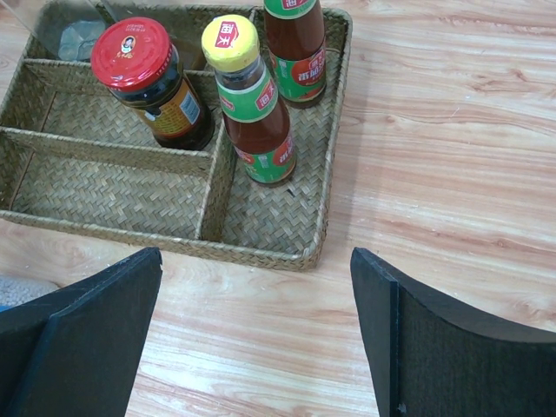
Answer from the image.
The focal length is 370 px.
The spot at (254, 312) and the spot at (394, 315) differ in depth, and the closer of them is the spot at (394, 315).
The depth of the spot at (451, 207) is 35.8 centimetres.
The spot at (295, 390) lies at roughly 32.9 centimetres from the camera.
